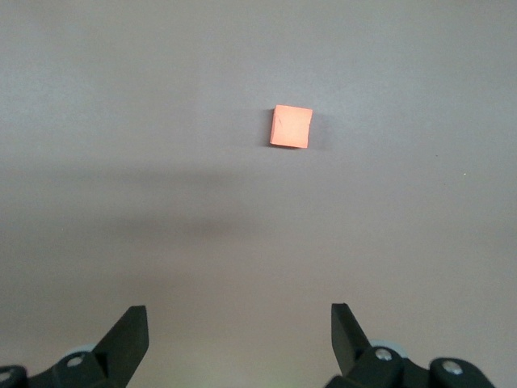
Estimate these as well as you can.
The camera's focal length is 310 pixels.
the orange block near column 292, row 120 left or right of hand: Right
